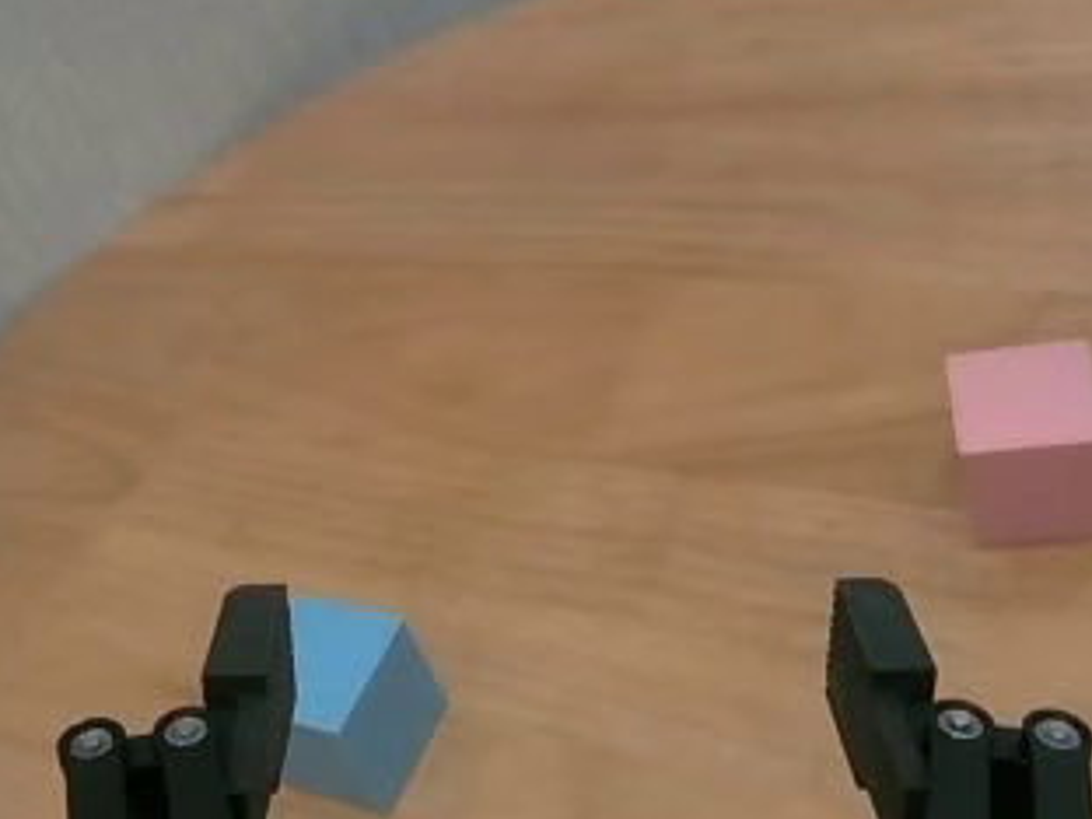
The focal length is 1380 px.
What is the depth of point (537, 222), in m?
0.451
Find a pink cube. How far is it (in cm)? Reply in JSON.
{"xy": [1030, 411], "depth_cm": 28.4}
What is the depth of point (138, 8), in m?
0.526
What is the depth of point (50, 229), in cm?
51.8
